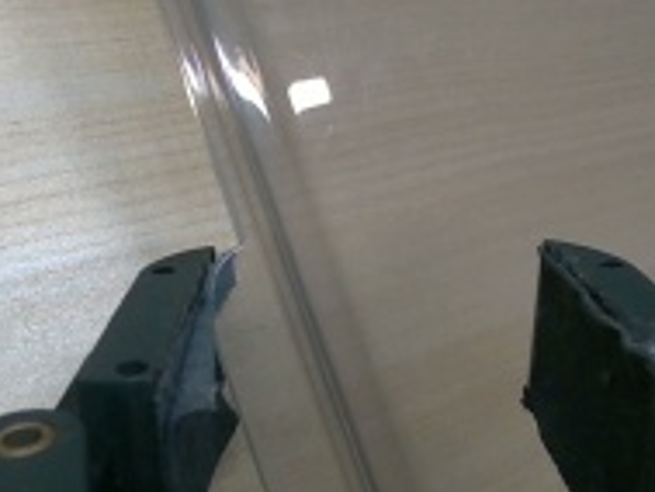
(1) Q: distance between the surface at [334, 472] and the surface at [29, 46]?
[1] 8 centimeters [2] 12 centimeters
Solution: 1
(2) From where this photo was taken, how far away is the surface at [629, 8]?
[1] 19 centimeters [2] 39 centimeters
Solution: 1
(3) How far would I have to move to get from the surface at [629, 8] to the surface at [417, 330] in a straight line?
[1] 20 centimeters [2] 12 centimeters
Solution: 2
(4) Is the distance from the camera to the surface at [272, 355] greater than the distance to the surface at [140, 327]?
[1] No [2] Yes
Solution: 2
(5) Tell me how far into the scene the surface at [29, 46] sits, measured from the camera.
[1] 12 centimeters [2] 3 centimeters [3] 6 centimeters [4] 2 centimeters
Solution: 1
